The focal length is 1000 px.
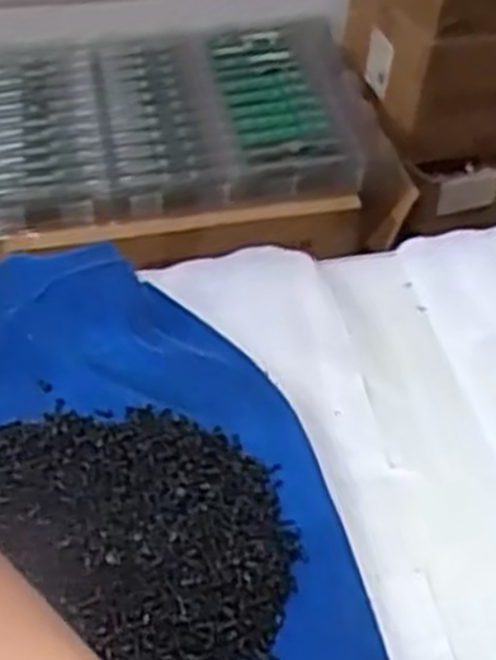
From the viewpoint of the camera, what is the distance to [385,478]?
0.404 meters

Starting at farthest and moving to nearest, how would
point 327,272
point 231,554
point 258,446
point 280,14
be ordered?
point 280,14 → point 327,272 → point 258,446 → point 231,554

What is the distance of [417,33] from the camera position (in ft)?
4.911

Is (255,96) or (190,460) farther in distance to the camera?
(255,96)

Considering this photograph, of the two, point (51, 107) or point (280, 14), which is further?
point (280, 14)

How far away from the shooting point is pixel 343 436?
0.419m

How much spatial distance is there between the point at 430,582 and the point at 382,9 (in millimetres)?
1394

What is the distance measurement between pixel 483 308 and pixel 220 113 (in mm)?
1208

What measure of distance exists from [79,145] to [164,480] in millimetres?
1211

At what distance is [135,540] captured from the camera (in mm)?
370

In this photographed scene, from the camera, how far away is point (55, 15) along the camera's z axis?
5.347 ft

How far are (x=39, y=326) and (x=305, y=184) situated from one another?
1.066m

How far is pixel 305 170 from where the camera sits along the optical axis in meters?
1.483

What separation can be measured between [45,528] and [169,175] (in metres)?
1.169

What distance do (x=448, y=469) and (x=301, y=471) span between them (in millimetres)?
58

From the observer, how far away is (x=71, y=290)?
44.2cm

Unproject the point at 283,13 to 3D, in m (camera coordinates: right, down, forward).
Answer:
(0.063, -0.558, 1.735)

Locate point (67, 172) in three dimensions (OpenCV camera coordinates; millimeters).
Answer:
(-272, -237, 1493)

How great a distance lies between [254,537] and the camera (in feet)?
1.222

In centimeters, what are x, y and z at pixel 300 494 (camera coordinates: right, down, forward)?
(2.0, 6.4, 39.7)

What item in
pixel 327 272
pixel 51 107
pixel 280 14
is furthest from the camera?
pixel 280 14

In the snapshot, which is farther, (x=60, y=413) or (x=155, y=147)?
(x=155, y=147)

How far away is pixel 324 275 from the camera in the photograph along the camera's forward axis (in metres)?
0.493
